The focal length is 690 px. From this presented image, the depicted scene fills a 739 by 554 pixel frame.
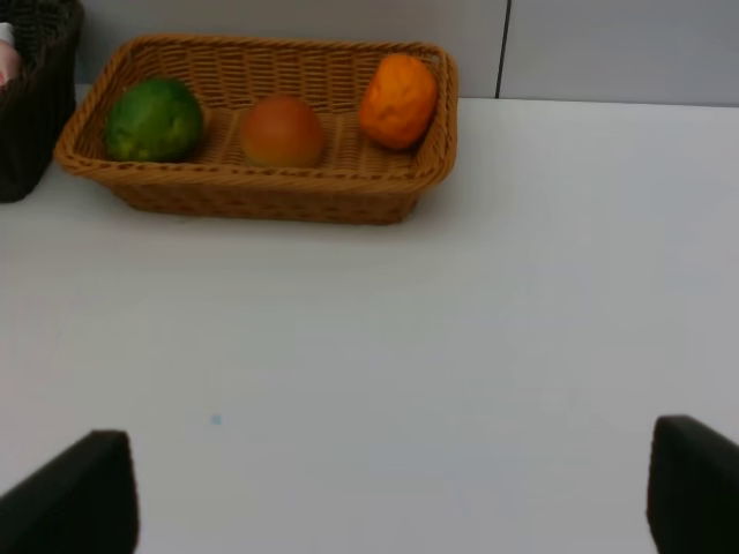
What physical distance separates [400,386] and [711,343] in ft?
0.696

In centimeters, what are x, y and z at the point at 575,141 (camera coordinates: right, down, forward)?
(18.8, -12.8, 63.6)

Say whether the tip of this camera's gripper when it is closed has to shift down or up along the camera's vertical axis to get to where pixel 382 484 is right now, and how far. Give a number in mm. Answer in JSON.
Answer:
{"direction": "down", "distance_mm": 86}

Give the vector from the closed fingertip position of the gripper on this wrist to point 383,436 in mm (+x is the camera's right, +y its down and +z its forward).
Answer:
(5, 64, 305)

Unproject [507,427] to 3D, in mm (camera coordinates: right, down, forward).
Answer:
(85, 89, 428)

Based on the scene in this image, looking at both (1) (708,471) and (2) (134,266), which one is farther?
(2) (134,266)

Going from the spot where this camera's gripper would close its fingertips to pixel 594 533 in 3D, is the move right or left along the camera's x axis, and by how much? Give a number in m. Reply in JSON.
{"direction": "right", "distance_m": 0.118}

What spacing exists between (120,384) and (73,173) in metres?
0.170

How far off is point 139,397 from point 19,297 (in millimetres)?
140

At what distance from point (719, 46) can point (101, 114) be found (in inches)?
21.26

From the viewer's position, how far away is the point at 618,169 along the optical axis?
0.606m

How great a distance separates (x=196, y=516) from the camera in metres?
0.392

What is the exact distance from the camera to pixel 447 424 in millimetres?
431

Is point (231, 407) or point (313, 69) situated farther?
point (313, 69)

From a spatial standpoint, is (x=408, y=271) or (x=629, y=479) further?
(x=408, y=271)

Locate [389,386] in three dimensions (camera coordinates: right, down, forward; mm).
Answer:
(14, 67, 451)

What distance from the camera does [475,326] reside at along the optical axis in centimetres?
48.5

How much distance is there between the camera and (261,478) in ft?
1.337

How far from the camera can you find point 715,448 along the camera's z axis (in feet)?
0.334

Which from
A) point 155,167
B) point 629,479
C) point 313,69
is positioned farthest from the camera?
point 313,69

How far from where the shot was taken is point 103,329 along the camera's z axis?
1.606 feet

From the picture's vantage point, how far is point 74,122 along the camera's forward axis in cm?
54.6

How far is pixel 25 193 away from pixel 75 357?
195mm

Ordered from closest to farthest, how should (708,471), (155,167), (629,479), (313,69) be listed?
(708,471) < (629,479) < (155,167) < (313,69)

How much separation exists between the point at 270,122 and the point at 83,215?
0.173 metres

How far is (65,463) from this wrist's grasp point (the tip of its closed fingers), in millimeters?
52

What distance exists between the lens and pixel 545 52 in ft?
2.124
